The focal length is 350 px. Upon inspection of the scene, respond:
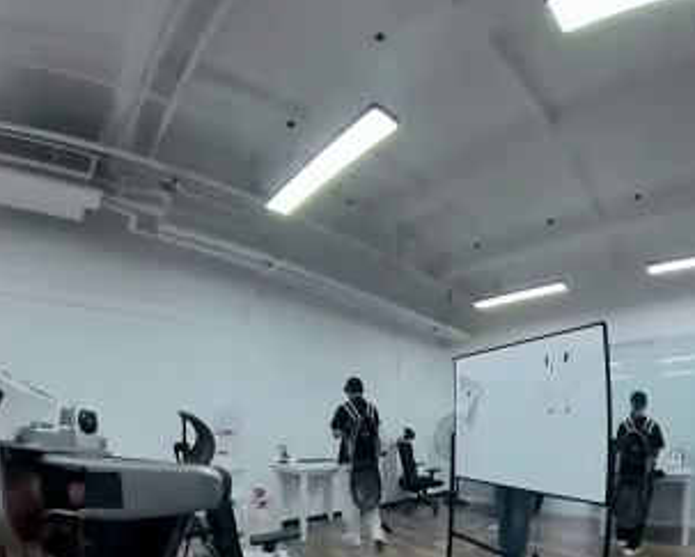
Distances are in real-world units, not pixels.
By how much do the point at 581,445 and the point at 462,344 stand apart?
4.382 meters

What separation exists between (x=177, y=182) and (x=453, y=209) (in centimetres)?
293.8

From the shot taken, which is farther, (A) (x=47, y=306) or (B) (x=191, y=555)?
(A) (x=47, y=306)

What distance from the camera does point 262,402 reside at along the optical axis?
11.058ft

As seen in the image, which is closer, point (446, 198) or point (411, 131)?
point (411, 131)

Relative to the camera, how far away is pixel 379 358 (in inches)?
183.96

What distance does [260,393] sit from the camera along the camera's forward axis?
11.159 ft

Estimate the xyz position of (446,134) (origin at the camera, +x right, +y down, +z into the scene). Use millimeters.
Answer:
(862, -1333, 3179)

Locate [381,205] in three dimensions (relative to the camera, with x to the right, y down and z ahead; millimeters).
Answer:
(391, -855, 4166)

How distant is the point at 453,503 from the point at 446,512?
7.551 feet

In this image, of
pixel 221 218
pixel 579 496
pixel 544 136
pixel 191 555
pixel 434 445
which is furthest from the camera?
pixel 434 445

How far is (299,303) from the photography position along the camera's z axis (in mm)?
4128

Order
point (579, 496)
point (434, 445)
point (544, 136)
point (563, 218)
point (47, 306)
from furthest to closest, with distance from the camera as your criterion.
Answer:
point (434, 445) → point (563, 218) → point (544, 136) → point (47, 306) → point (579, 496)

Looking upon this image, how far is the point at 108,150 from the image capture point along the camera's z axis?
7.363 ft

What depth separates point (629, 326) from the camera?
3.820 metres

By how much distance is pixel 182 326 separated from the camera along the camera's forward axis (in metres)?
3.144

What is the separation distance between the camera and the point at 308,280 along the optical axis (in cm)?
389.6

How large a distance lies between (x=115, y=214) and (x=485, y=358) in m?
3.460

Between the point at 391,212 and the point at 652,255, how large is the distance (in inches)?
140.98

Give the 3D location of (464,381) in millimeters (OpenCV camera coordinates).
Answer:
(842, 699, 2315)

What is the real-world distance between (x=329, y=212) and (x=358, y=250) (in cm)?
66.0

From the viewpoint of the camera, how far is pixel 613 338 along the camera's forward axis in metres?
3.924

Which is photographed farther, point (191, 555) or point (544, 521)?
point (544, 521)
